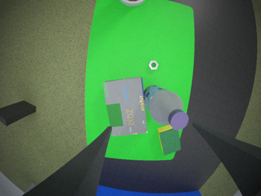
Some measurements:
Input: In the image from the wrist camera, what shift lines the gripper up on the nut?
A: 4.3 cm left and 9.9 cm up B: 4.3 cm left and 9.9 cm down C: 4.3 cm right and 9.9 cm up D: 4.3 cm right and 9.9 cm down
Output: C
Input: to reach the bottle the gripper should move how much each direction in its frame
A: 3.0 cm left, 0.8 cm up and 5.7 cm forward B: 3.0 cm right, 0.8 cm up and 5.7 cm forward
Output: B
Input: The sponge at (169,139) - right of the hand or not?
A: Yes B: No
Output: A
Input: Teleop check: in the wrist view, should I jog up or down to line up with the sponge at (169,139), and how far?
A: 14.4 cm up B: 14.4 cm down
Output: B
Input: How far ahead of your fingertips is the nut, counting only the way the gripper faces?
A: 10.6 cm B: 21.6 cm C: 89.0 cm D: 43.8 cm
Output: B
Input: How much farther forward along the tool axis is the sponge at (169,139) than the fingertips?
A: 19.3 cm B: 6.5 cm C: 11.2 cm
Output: A
